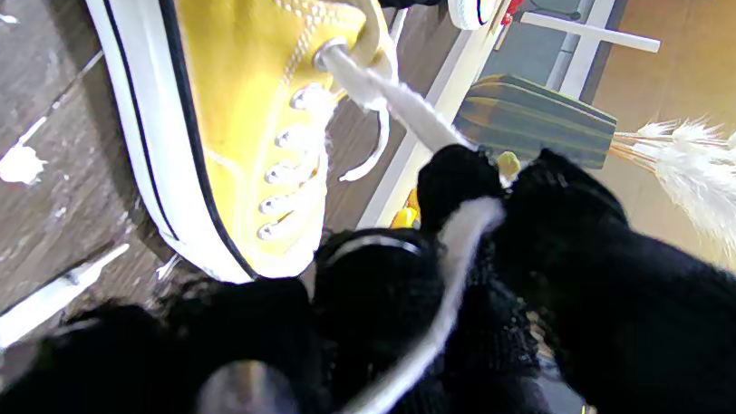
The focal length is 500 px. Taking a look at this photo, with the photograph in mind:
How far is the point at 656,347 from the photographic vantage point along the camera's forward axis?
63 mm

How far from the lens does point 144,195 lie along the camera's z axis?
19.3cm

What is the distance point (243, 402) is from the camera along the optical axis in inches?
2.40

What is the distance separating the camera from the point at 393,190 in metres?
0.55

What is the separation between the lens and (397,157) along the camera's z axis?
22.49 inches
